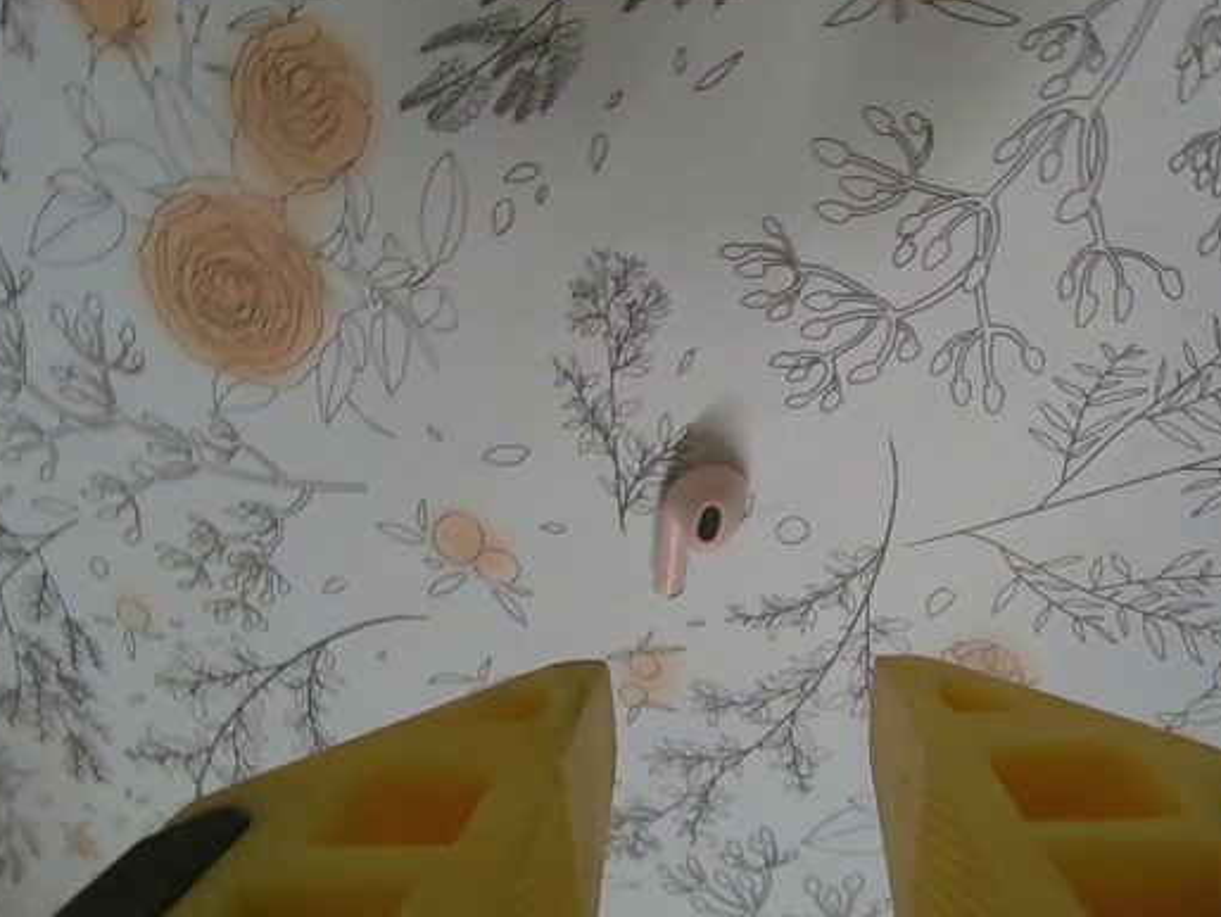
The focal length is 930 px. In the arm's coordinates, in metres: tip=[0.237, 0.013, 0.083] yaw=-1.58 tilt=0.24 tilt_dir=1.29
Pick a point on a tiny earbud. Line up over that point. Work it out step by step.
Tiny earbud: at (701, 519)
Where the gripper would land: (833, 397)
Gap right in the picture ≈ -0.020 m
Gap up in the picture ≈ -0.018 m
Picture right, in the arm's axes = (cos(yaw), sin(yaw)) = (cos(-1.58), sin(-1.58)) = (-0.009, -1.000)
Picture up, in the arm's axes = (-sin(yaw), cos(yaw)) = (1.000, -0.009)
Move = gap right * picture right + gap up * picture up = -0.020 * (-0.009, -1.000) + (-0.018) * (1.000, -0.009) = (-0.018, 0.020) m
Target = tip + move = (0.237, 0.013) + (-0.018, 0.020) = (0.219, 0.033) m
Length of the move = sqrt((-0.018)^2 + 0.020^2) = 0.027 m
Lined up already (within 0.02 m)? 0.027 >= 0.02, so no
